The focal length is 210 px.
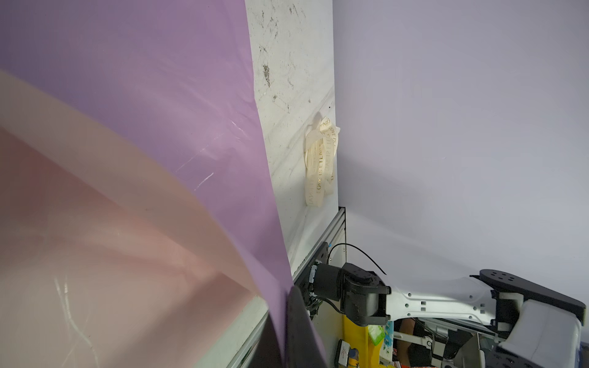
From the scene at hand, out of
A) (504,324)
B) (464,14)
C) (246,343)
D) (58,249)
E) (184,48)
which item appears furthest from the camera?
(464,14)

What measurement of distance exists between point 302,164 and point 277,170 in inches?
3.88

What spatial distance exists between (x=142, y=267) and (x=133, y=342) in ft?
0.17

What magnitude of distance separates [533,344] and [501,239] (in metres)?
0.39

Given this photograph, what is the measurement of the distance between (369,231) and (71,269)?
2.357 ft

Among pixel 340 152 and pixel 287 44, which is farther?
pixel 340 152

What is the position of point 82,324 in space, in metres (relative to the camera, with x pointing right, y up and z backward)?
(-0.130, -0.084, -0.130)

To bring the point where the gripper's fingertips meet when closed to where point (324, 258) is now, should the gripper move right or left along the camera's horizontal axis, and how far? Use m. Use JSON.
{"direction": "right", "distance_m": 0.089}

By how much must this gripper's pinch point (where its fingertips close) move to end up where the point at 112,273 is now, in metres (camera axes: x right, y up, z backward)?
(-0.122, -0.009, -0.049)

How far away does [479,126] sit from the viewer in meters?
0.52

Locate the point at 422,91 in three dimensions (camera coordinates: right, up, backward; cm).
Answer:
(35.6, 22.4, -55.3)

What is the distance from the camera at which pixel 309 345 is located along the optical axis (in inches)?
2.48

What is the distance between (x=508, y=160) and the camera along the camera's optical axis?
51.0 cm

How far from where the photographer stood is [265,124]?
296mm

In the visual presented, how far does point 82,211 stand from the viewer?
128 mm

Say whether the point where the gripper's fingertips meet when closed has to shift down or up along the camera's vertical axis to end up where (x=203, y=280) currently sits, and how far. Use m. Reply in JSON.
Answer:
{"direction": "down", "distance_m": 0.043}

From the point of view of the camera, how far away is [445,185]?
1.900ft

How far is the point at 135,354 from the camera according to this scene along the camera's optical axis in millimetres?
157

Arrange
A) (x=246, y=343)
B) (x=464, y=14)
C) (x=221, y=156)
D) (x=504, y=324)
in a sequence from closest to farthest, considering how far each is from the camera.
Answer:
1. (x=221, y=156)
2. (x=246, y=343)
3. (x=504, y=324)
4. (x=464, y=14)

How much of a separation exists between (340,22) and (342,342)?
92.0 cm

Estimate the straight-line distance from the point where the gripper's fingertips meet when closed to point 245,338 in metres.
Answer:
0.24

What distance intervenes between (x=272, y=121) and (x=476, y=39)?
547 millimetres

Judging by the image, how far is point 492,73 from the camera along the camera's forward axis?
0.49m

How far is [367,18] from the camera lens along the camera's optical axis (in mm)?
575

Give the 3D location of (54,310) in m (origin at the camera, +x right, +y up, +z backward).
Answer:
(-0.136, -0.070, -0.119)

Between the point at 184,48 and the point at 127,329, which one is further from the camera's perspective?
the point at 184,48

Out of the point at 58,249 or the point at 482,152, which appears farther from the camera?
the point at 482,152
